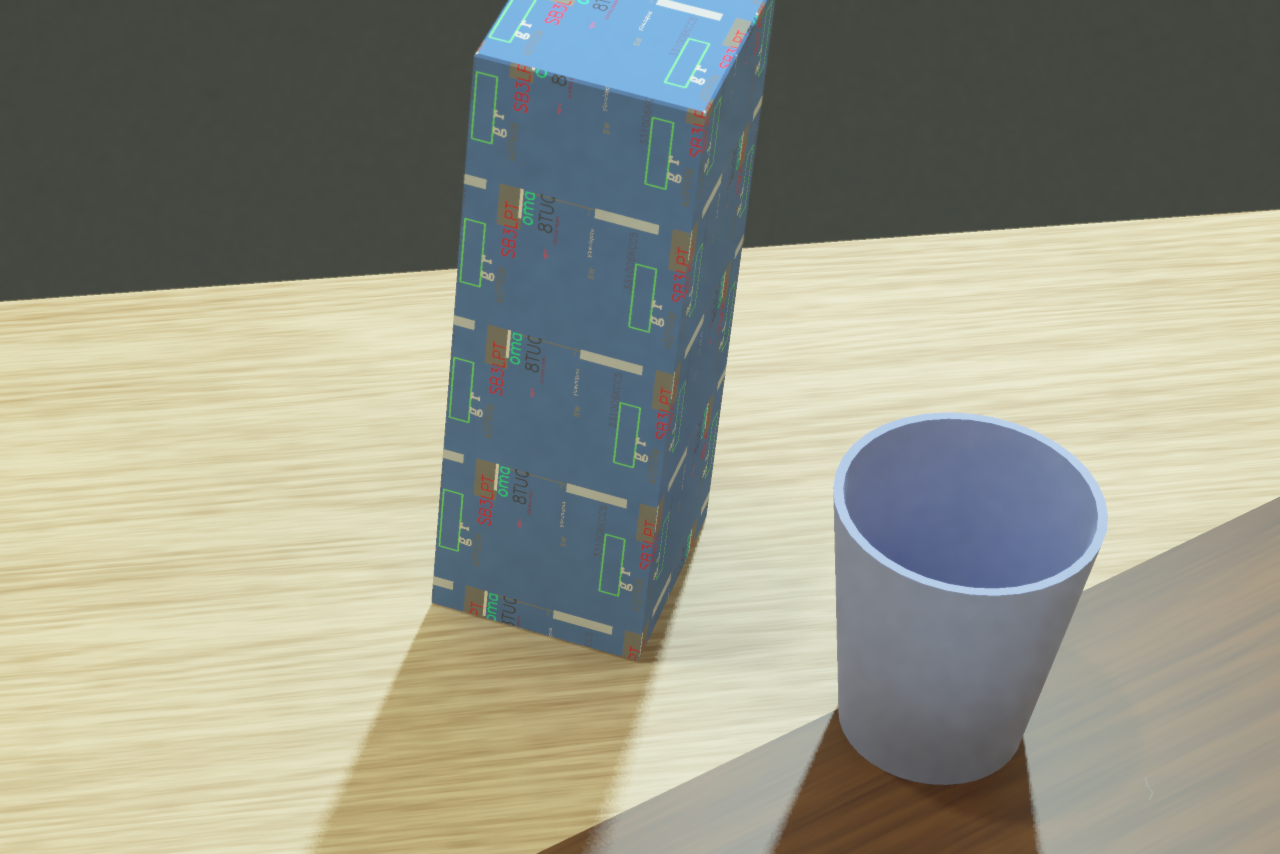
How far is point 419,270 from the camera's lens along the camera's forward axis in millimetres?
2855

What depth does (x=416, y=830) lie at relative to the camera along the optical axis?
1.27 meters

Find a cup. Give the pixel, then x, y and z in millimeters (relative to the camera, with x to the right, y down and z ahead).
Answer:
(941,643), at (89, 64, 1257)

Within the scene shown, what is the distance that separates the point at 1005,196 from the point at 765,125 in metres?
0.18

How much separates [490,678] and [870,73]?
1.80 meters

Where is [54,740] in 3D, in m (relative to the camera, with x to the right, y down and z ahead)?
(-0.178, 0.095, 1.289)

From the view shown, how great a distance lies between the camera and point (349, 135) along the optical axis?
2964mm

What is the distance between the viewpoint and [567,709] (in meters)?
1.32

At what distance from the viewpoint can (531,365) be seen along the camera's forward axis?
127.6 cm

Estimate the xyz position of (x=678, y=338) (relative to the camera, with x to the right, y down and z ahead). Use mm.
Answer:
(11, -26, 1254)

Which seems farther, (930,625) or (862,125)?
(862,125)

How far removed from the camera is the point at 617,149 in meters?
1.22

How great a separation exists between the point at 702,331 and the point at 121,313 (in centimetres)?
25.1

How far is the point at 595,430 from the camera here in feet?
4.21

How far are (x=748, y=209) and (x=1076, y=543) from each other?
166.3 centimetres

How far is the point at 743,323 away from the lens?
147.4cm

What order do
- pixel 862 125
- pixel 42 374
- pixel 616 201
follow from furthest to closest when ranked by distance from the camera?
pixel 862 125 > pixel 42 374 > pixel 616 201
